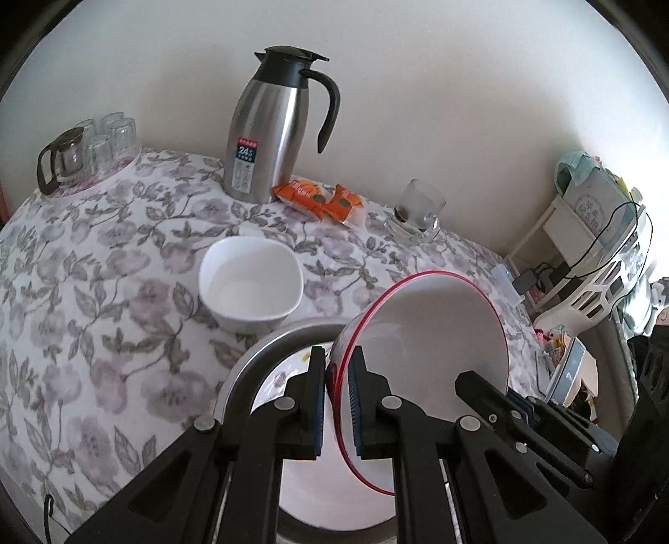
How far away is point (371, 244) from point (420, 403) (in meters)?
0.333

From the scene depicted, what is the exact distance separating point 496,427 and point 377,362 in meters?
0.089

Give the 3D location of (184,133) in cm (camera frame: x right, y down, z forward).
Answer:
(-34.4, -35.5, 43.9)

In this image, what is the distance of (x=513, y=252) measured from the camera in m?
0.678

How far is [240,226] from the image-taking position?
1.203 ft

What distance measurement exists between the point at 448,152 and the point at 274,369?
1.871 ft

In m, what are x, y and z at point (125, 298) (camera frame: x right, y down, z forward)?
(-0.256, 0.014, 0.240)

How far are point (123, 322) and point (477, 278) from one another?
66.3 centimetres

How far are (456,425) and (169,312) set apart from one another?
30.0cm

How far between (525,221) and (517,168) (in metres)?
0.197

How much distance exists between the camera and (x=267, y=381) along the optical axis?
204 mm

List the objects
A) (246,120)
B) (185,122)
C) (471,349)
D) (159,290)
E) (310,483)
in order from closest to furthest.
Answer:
(471,349)
(310,483)
(159,290)
(246,120)
(185,122)

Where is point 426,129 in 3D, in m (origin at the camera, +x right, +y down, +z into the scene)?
(0.203, -0.345, 0.454)

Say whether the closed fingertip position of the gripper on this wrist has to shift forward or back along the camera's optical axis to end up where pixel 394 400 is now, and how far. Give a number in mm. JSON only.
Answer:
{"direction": "back", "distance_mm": 52}

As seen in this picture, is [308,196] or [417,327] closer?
[417,327]

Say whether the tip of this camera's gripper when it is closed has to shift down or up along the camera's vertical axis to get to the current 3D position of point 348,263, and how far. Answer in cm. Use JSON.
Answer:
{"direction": "up", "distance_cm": 7.4}

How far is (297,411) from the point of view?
76mm

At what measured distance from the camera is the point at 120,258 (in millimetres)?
263

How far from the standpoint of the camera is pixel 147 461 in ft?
0.506

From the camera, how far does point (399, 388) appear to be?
16.1 cm

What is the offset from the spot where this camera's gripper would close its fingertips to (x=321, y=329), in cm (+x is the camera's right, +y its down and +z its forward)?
(-1.1, 0.6, 11.6)

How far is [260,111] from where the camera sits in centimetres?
30.8

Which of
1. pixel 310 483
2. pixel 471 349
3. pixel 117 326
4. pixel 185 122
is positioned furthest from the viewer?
pixel 185 122

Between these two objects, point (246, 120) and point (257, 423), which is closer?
point (257, 423)

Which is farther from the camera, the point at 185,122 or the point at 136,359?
the point at 185,122

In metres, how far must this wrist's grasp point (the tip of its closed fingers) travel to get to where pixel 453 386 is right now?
0.087

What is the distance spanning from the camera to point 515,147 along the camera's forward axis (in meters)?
0.445
